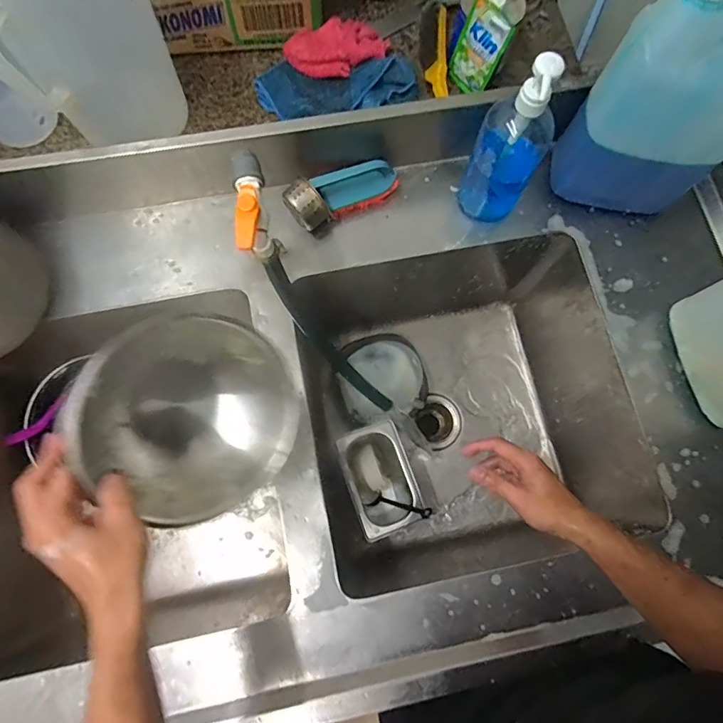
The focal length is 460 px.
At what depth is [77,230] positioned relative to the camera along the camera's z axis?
70.5 cm

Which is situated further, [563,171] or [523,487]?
[563,171]

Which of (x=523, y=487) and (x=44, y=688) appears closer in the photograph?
(x=523, y=487)

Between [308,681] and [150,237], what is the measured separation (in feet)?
2.16

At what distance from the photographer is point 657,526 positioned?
0.64 m

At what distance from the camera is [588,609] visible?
0.59 m

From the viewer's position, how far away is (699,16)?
473 millimetres

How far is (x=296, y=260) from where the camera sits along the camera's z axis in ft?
2.30

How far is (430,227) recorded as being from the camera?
740 millimetres

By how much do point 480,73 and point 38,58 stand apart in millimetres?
607

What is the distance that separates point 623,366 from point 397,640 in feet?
1.62

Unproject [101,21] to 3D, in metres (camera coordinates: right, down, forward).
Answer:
(-0.316, -0.413, 0.561)

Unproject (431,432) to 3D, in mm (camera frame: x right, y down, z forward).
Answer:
(157, 159, 1036)

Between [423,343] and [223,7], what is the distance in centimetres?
66.9

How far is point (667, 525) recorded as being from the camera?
0.63 meters

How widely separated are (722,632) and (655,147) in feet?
1.82

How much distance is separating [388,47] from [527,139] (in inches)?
13.32

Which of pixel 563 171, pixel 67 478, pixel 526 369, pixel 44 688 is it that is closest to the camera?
pixel 67 478

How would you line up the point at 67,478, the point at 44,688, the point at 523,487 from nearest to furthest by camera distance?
the point at 67,478, the point at 523,487, the point at 44,688

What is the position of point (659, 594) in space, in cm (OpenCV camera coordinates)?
(28.4, 22.2, 44.0)

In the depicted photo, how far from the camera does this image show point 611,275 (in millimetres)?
722

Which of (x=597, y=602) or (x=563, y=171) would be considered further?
(x=563, y=171)

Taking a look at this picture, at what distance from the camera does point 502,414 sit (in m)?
0.97
